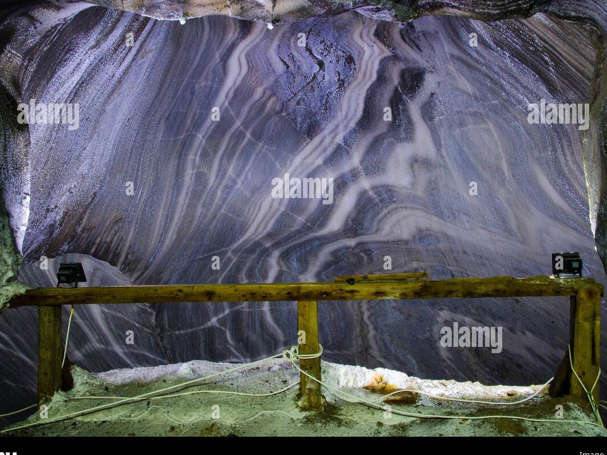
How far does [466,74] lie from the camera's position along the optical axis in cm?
363

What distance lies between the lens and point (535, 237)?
141 inches

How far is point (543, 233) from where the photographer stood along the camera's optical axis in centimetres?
356

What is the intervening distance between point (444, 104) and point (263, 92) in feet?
5.16

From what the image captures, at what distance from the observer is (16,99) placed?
356 cm

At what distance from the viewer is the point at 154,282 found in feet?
12.6

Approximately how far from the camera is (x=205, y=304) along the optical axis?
393 centimetres

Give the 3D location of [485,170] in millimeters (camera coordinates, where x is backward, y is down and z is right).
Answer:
(-3643, -485, 1542)

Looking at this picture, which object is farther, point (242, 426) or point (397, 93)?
point (397, 93)

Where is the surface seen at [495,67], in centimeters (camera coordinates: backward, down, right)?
(-358, -134, 161)

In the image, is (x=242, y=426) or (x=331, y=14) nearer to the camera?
(x=242, y=426)

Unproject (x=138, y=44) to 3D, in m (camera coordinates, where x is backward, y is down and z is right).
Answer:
(-3.67, -1.57, -1.42)

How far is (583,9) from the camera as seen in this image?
10.5ft

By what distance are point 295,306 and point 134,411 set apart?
4.92 feet

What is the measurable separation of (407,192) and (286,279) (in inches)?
51.2

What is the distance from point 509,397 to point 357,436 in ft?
4.74

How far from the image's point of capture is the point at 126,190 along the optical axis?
3.80m

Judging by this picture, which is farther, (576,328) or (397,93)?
(397,93)

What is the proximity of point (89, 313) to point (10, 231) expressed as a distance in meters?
0.96

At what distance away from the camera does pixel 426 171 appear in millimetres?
3714
